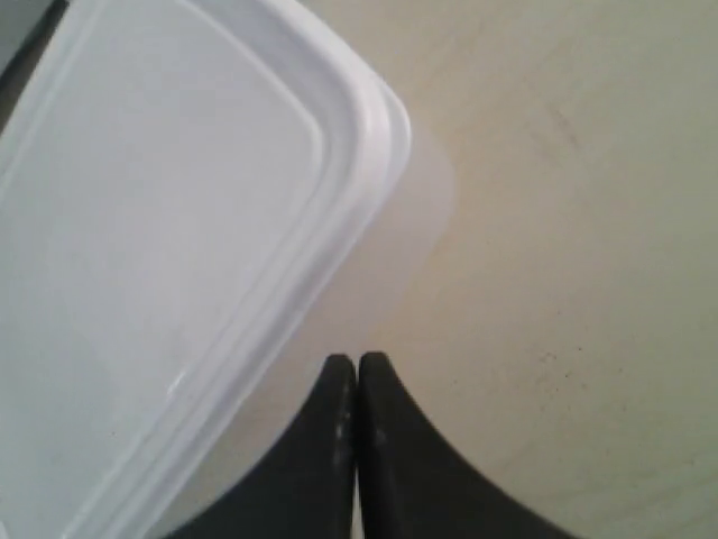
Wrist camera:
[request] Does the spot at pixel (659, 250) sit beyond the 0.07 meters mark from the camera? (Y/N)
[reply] Y
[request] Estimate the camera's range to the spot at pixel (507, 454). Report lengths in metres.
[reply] Looks like 0.150 meters.
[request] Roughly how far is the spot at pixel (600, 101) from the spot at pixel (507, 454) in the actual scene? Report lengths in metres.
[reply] ~0.097 meters
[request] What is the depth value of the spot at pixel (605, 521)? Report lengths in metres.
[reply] Roughly 0.135 meters.
